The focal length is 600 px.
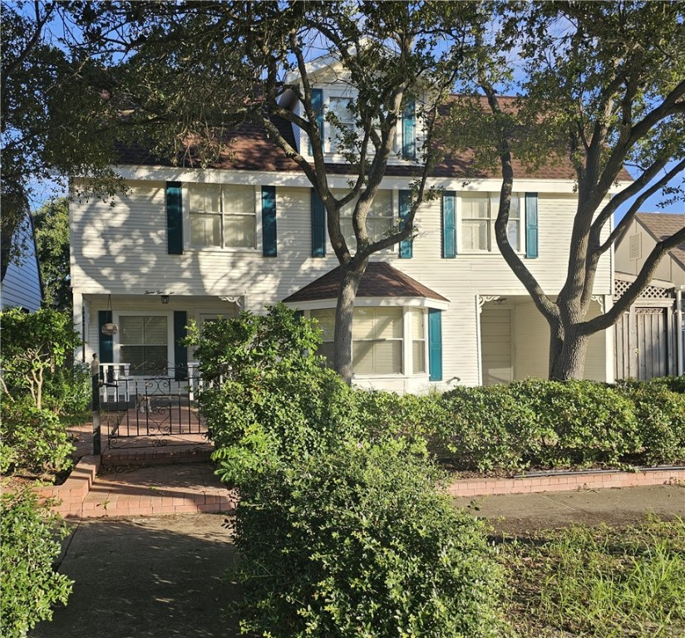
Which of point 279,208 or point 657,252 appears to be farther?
point 279,208

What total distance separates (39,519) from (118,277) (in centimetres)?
1115

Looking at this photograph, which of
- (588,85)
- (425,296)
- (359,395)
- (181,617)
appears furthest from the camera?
(425,296)

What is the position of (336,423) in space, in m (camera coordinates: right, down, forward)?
(-0.06, 1.05, 5.98)

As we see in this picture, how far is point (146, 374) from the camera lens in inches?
583

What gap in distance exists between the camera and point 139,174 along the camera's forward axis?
1341cm

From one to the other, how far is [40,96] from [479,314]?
10686 millimetres

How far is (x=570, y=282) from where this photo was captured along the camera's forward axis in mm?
10844

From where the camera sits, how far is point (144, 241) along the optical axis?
45.3ft

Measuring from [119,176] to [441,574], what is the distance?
1228 cm

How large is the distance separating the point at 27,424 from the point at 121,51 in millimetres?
5605

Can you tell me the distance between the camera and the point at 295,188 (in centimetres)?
1457

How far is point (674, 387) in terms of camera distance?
33.4 ft

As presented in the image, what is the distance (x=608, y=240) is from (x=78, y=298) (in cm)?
1113

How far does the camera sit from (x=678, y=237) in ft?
30.5

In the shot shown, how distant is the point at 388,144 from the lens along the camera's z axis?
9578mm

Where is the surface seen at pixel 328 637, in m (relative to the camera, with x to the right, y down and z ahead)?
(-0.07, 1.52, 2.84)

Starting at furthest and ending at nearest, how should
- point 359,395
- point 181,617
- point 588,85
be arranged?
point 588,85
point 359,395
point 181,617

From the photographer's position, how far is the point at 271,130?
9.68 meters

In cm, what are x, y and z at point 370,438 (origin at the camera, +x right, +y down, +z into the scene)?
(33, 141, 707)

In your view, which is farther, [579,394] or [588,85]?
[588,85]

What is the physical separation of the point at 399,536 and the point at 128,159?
12666mm
